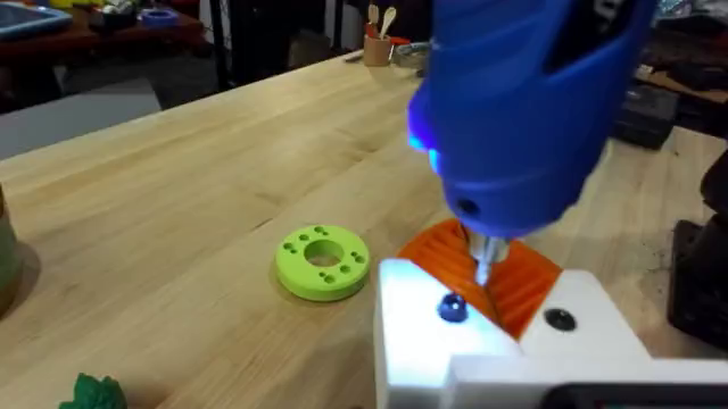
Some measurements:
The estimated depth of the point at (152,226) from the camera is 41.2 centimeters.
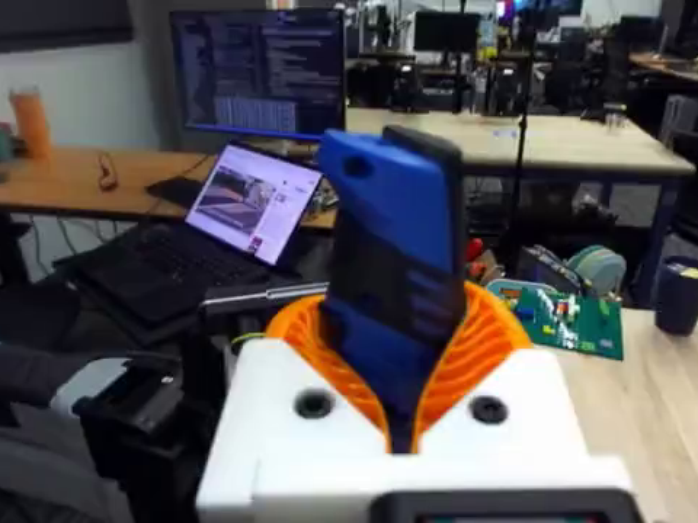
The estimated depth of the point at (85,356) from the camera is 41.9 centimeters.
